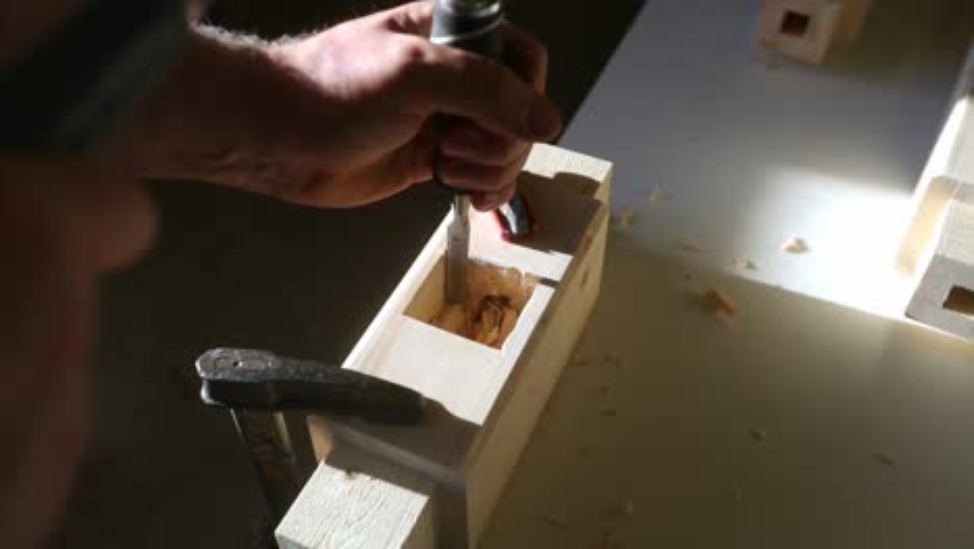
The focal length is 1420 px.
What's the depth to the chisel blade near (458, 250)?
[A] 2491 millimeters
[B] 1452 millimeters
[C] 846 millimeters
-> C
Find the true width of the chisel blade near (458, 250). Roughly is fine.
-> 14 millimeters
